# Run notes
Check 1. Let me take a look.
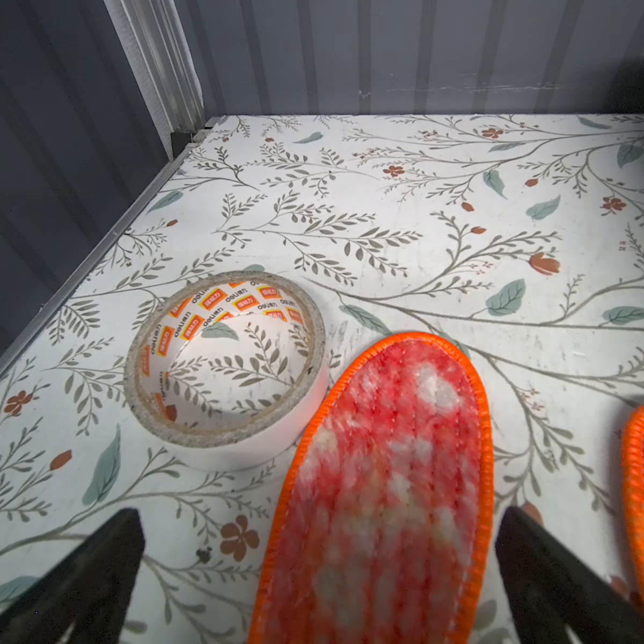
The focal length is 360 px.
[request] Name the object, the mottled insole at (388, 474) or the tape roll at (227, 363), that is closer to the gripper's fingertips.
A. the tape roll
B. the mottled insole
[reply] B
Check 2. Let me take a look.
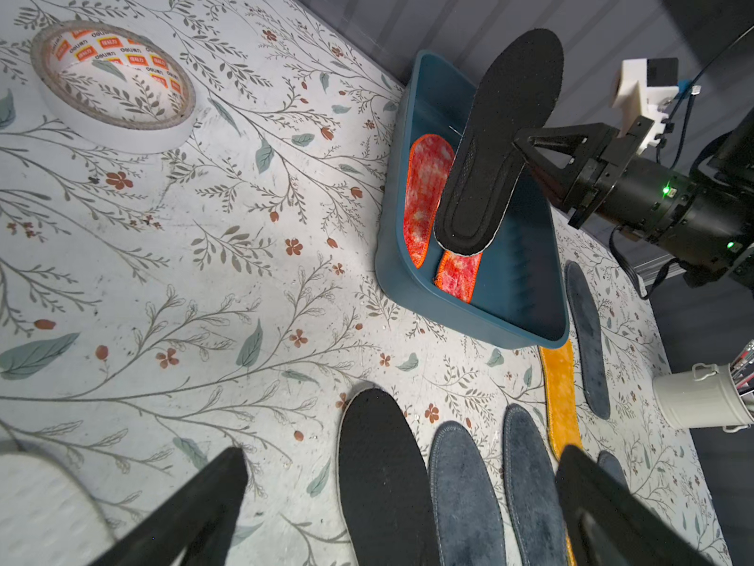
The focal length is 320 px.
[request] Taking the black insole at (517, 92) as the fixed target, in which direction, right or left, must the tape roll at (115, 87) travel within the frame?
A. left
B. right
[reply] B
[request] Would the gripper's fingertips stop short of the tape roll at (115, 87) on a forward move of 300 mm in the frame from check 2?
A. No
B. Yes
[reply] A
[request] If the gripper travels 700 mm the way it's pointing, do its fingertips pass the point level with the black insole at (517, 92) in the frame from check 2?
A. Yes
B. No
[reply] A
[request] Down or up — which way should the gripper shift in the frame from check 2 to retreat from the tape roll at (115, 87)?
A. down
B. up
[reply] A
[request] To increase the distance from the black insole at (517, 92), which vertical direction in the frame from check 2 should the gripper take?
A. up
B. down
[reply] B
